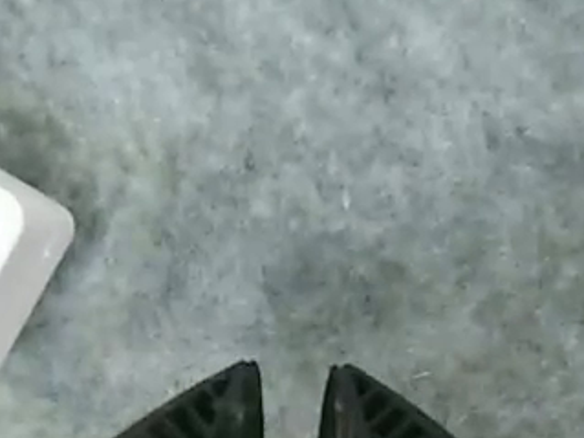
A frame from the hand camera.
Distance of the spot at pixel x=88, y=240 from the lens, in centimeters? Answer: 13.8 centimeters.
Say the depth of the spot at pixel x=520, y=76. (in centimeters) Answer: 13.9 centimeters.
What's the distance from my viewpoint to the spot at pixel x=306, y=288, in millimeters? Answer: 139 millimeters.
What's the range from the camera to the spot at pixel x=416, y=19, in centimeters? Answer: 13.9 centimeters.
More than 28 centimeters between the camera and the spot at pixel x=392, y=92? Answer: No.
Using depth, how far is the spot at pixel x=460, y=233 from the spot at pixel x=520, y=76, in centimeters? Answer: 2.8 centimeters.
